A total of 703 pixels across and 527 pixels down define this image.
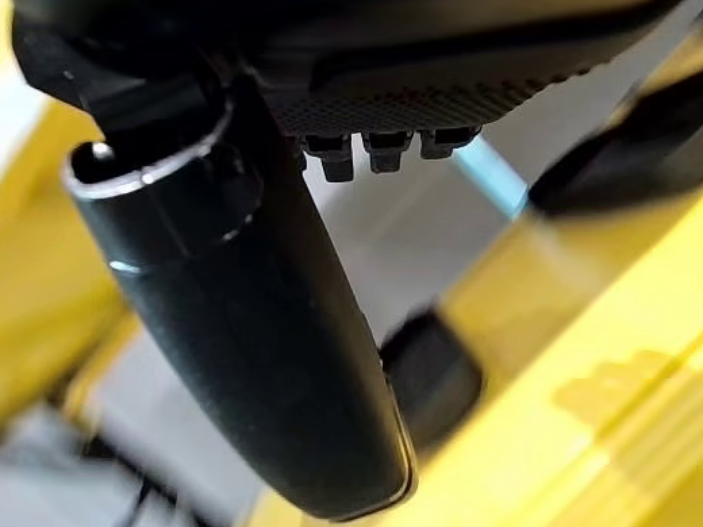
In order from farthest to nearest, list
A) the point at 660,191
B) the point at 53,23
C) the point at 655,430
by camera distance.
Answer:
the point at 660,191
the point at 655,430
the point at 53,23

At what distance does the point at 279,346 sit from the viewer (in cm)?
5.9

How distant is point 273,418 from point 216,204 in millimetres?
36

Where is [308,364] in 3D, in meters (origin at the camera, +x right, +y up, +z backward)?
(-0.007, -0.016, -0.062)

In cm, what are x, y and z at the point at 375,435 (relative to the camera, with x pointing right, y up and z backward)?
(0.4, -3.2, -7.4)

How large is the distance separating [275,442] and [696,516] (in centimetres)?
25.2

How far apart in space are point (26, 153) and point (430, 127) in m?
0.238

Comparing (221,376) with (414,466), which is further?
(414,466)

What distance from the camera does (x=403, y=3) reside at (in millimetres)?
47

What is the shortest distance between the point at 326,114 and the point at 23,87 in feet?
0.755

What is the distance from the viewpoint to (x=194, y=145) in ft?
0.168

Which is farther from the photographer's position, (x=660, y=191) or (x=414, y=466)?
(x=660, y=191)

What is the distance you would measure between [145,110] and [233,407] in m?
0.044

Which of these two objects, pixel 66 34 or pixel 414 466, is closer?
pixel 66 34

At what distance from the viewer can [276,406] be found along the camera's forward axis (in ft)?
0.209

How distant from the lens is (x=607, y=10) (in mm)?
53

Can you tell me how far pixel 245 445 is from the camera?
6.8cm

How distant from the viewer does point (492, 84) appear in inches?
2.52

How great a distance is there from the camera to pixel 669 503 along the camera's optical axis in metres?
0.201

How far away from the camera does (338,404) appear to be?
0.223 ft

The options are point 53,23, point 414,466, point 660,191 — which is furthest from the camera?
point 660,191

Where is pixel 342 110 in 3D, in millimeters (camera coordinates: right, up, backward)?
(-1, 25, -69)

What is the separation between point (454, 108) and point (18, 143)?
244 millimetres
